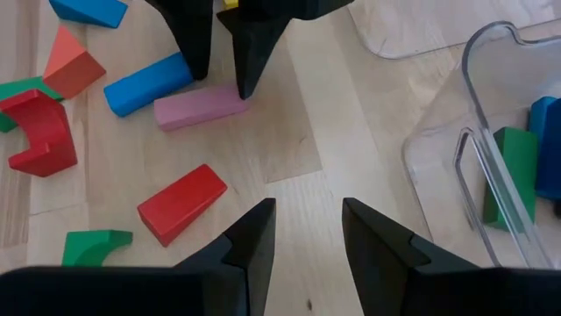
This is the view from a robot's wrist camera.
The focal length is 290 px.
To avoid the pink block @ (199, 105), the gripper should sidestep right.
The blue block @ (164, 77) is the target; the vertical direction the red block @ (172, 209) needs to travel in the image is up.
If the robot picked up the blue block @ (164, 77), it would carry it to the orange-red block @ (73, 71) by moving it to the left in the frame.
